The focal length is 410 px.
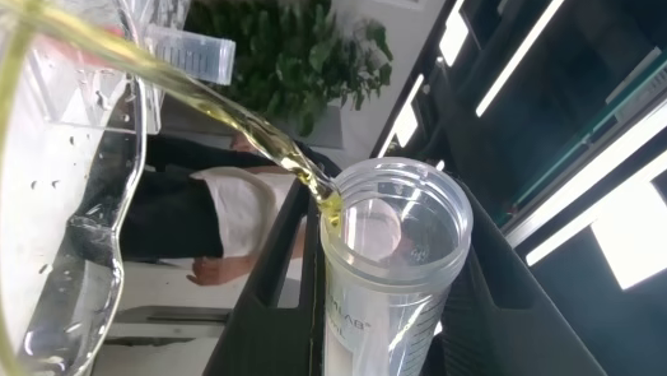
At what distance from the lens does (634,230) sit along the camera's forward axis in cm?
286.1

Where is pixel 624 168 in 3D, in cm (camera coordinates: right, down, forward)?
(213.0, -14.0, 294.3)

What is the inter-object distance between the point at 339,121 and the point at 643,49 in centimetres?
246.0

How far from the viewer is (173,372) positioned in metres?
2.86

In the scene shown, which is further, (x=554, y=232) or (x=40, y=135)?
(x=554, y=232)

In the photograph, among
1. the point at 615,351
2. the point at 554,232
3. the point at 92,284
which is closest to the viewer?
the point at 92,284

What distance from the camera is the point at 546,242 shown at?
12.463 feet

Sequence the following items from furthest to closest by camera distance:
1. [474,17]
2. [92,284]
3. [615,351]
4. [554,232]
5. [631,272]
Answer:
1. [474,17]
2. [554,232]
3. [615,351]
4. [631,272]
5. [92,284]

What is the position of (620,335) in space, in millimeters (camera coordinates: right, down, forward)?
(2290, 1176, 3157)

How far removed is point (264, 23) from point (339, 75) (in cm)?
77.0

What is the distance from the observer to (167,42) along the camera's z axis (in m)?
0.28

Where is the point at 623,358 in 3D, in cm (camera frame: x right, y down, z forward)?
(230.2, 135.4, 313.7)

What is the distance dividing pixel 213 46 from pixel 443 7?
3.47m

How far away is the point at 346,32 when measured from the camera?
10.902ft

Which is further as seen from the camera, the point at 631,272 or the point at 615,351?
the point at 615,351

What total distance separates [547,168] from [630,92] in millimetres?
881

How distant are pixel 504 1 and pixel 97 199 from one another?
492.7 cm

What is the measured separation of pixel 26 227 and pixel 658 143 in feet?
11.15

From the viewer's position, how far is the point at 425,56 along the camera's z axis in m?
3.68

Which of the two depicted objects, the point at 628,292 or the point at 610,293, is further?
the point at 610,293

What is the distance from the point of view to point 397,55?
362.2cm

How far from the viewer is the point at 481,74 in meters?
4.87

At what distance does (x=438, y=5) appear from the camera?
3.32 metres
